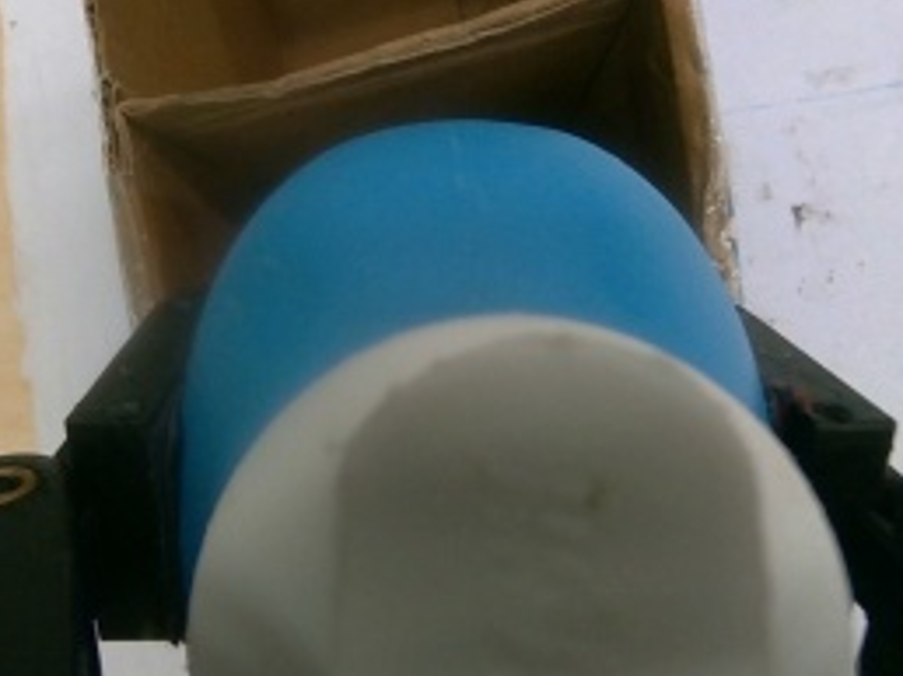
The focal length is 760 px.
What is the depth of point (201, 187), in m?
0.165
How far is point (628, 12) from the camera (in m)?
0.131
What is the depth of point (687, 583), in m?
0.055
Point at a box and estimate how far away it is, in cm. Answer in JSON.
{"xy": [327, 1], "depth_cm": 29.2}
